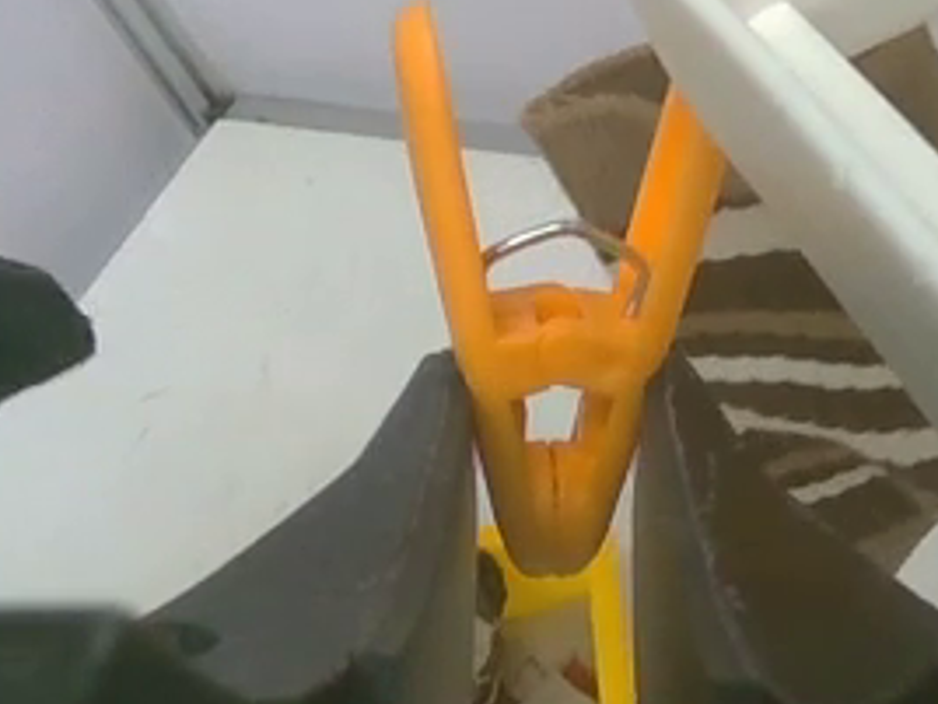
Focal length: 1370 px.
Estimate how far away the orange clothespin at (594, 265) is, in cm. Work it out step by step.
True span ≈ 2.6 cm
Opposite edges: (441, 300), (701, 242)
Apparent span = √((701 − 441)² + (300 − 242)²) = 266 px
Distance = focal length × true span / apparent span = 1370 × 2.6 / 266 = 13.4 cm
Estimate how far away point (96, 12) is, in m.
0.908
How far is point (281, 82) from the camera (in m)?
0.927
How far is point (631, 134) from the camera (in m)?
0.204
